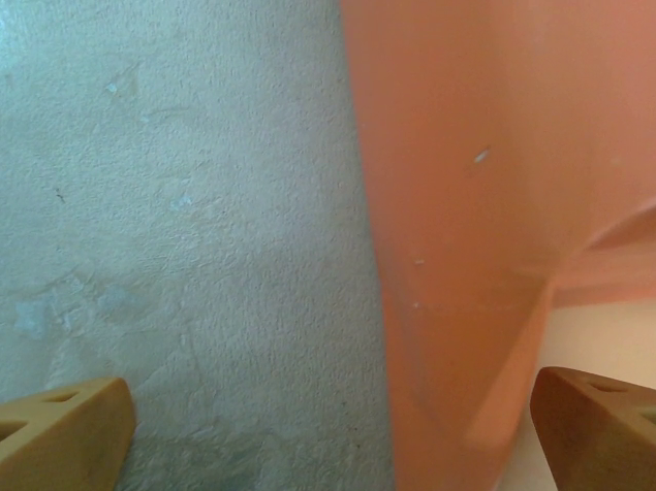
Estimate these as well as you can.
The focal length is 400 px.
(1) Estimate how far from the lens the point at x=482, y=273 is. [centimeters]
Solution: Approximately 11.1 centimeters.
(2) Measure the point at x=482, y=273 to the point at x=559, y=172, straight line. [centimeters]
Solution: About 4.0 centimeters.
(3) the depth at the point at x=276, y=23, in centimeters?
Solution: The point at x=276, y=23 sits about 11.1 centimeters away.
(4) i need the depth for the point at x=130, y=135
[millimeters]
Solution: The point at x=130, y=135 sits about 103 millimeters away.
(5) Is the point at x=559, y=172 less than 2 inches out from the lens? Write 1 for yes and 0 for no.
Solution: 0
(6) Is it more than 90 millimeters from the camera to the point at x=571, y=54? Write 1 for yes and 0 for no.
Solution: 1
